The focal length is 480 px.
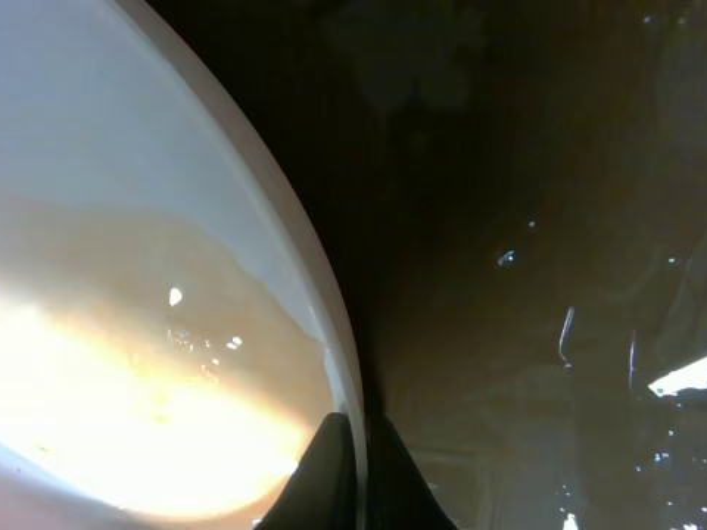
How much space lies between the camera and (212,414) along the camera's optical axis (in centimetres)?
11.6

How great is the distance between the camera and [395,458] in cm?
7.3

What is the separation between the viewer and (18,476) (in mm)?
152

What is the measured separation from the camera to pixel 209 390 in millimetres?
113

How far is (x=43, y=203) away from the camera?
10.5cm

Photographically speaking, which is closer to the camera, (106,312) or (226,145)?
(226,145)

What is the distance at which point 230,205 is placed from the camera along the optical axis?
0.294 feet

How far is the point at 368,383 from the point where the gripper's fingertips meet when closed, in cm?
1.1

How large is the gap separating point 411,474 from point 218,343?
5.5 centimetres

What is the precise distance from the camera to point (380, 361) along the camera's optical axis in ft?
0.32

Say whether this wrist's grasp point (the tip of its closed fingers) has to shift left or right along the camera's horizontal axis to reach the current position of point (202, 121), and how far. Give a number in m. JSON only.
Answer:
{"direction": "left", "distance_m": 0.027}

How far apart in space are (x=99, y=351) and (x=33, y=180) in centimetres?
4.5

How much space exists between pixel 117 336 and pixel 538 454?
101 mm

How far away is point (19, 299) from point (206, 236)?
6.6 cm

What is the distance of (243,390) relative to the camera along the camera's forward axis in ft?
0.36

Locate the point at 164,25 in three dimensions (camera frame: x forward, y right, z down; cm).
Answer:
(7.7, -3.1, -3.9)

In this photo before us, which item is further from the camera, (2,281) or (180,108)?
(2,281)

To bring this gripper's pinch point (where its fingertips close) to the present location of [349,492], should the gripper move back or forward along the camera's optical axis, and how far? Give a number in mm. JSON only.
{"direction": "back", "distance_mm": 21}

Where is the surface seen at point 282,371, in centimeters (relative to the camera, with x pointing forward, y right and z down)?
(10.3, -1.5, 2.3)

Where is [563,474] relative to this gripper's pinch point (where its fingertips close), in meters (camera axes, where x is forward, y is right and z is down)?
(0.004, 0.043, 0.009)

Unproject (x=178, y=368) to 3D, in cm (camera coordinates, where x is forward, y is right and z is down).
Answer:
(11.4, -4.2, 2.5)

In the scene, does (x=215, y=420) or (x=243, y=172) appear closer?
(x=243, y=172)

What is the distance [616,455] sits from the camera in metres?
0.09

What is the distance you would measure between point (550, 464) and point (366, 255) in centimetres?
5.9

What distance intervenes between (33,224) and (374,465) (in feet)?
0.31
